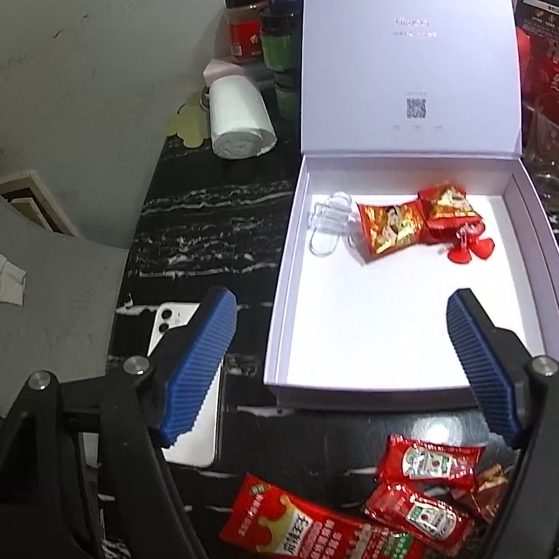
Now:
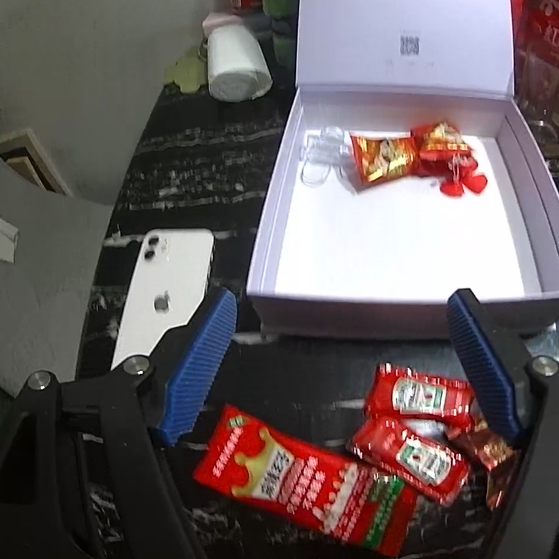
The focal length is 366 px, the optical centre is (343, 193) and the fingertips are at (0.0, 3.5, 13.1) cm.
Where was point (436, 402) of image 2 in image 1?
[443, 467]
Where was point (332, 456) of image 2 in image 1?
[347, 518]
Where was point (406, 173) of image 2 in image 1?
[414, 242]
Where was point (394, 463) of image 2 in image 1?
[404, 523]
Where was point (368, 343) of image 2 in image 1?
[379, 414]
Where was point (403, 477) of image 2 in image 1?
[412, 534]
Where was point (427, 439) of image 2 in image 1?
[434, 500]
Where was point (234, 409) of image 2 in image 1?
[255, 478]
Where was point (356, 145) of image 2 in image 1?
[364, 214]
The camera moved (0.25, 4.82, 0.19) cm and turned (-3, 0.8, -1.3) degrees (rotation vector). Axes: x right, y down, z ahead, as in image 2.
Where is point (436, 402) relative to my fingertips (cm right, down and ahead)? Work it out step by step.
In image 1: (443, 467)
Lens distortion: too large to triangulate
Depth: about 20.6 cm
Right of the camera: about 6.1 cm
Down from the camera: about 13.6 cm
Offset = (right, down, depth) - fingertips = (6.1, 13.6, 20.6) - (0.0, 3.5, 13.1) = (6.1, 10.1, 7.5) cm
Between the fingers? no
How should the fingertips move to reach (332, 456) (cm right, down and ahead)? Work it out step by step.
In image 1: (347, 518)
Lens distortion: too large to triangulate
Depth: about 18.5 cm
Right of the camera: about -0.7 cm
Down from the camera: about 16.3 cm
Offset = (right, down, depth) - fingertips = (-0.7, 16.3, 18.5) - (0.0, 3.5, 13.1) = (-0.7, 12.8, 5.4) cm
Between the fingers? no
